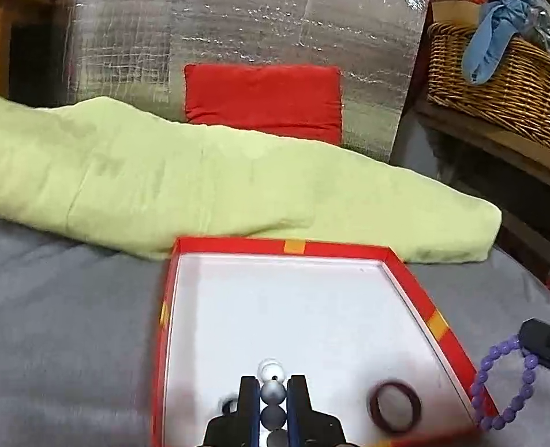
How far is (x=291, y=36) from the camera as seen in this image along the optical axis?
34.40 inches

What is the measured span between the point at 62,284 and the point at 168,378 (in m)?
0.17

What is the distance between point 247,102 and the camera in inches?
33.94

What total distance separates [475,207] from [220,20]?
754 mm

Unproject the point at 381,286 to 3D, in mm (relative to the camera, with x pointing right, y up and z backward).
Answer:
(126, -72, -400)

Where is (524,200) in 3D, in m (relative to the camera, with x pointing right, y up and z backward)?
(0.728, 0.107, -0.857)

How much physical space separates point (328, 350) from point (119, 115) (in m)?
0.55

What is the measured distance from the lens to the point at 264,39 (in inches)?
34.15

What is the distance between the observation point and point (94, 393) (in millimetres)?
217

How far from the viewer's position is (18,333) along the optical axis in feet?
0.82

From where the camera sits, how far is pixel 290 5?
831 mm

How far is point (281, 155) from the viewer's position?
20.27 inches

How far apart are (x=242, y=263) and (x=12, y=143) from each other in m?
0.31

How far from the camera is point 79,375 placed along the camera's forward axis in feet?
0.75

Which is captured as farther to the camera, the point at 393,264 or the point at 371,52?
the point at 371,52

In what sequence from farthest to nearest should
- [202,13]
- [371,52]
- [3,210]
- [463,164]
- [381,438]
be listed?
[463,164]
[371,52]
[202,13]
[3,210]
[381,438]

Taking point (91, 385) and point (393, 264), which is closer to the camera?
point (91, 385)
